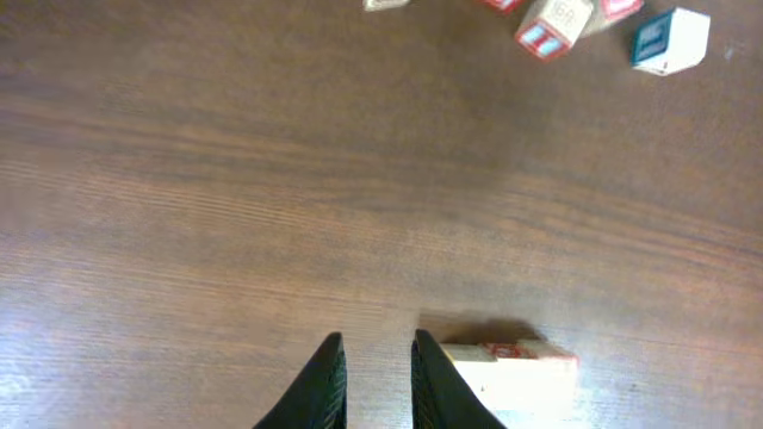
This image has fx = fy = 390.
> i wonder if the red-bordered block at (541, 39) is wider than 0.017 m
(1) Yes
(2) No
(1) Yes
